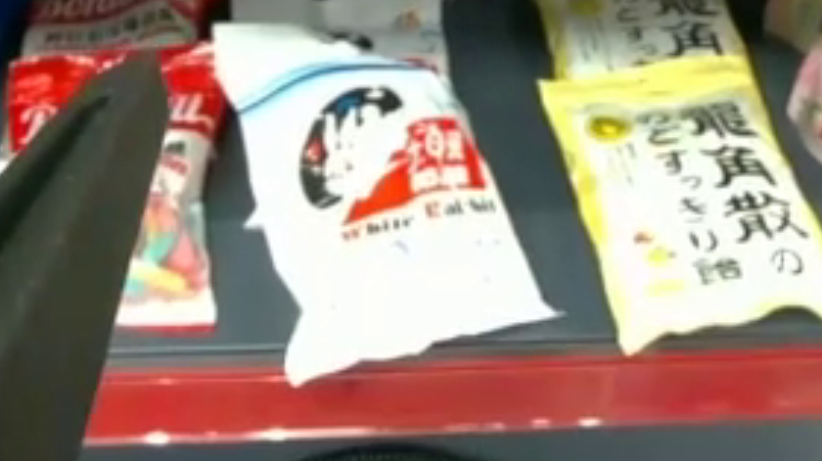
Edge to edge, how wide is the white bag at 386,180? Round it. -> 5 inches.
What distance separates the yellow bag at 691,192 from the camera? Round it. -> 20 inches.
